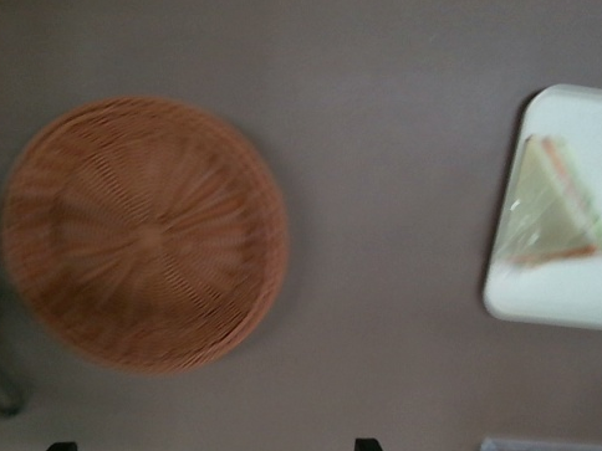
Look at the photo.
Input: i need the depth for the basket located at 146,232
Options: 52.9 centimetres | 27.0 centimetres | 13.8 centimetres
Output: 52.9 centimetres
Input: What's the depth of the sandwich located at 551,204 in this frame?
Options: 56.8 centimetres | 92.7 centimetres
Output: 56.8 centimetres
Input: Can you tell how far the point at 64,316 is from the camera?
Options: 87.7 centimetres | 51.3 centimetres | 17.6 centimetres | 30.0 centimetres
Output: 51.3 centimetres
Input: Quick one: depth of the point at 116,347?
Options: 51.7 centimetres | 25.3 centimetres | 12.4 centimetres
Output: 51.7 centimetres
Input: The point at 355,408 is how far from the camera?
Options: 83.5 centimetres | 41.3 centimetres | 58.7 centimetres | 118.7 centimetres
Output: 58.7 centimetres
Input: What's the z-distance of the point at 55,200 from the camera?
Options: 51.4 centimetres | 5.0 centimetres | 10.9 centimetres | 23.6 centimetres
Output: 51.4 centimetres
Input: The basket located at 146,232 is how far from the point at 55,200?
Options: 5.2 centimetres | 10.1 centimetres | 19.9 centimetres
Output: 10.1 centimetres
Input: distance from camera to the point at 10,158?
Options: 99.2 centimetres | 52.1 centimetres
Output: 52.1 centimetres
